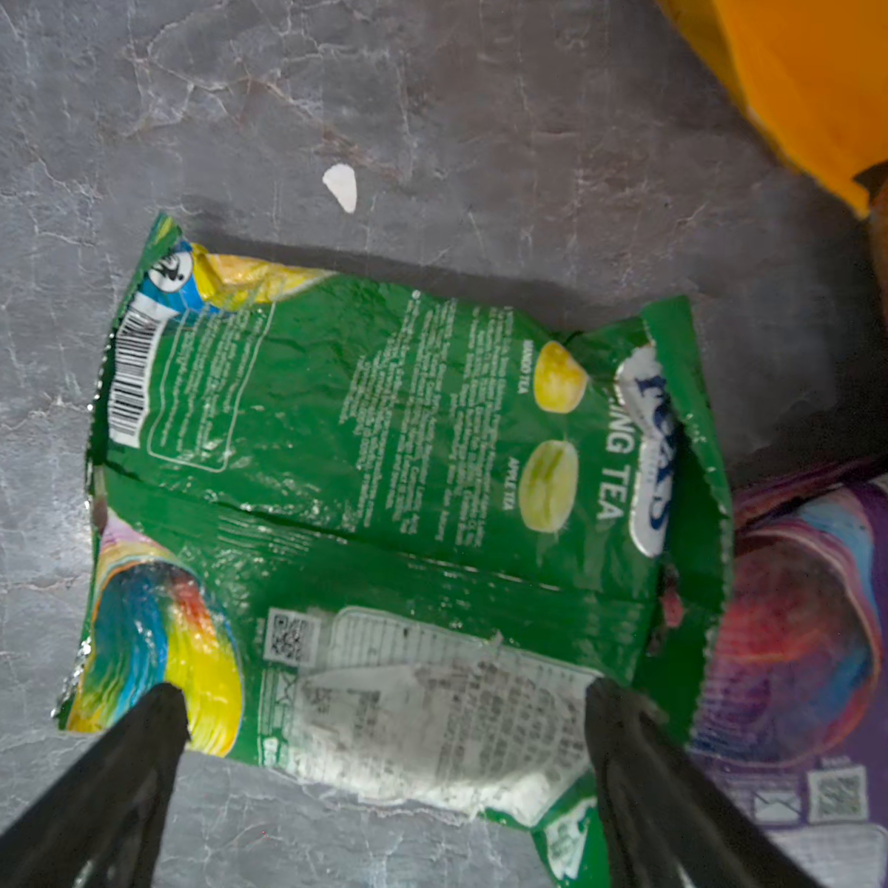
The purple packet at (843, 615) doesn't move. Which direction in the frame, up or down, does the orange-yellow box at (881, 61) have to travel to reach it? down
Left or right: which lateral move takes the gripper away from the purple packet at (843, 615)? left
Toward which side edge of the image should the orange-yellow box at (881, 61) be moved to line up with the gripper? left
